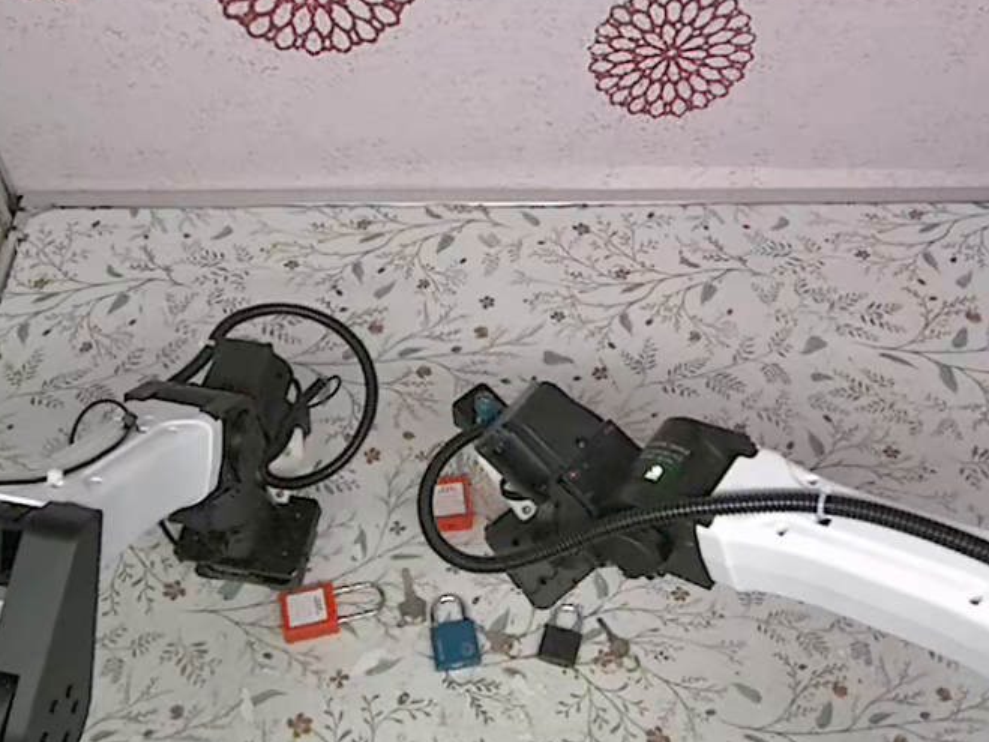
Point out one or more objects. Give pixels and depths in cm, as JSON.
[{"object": "black small padlock", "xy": [563, 648], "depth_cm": 91.5}]
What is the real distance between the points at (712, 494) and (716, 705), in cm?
38.6
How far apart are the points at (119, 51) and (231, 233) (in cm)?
21.9
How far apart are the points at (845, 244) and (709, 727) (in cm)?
55.9
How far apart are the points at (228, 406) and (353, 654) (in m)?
0.312
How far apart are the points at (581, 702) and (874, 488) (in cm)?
33.8
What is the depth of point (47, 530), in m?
0.498
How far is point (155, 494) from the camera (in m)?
0.620
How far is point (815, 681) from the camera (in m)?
0.902
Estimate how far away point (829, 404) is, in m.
1.071
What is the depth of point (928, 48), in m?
1.145
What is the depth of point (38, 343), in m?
1.116
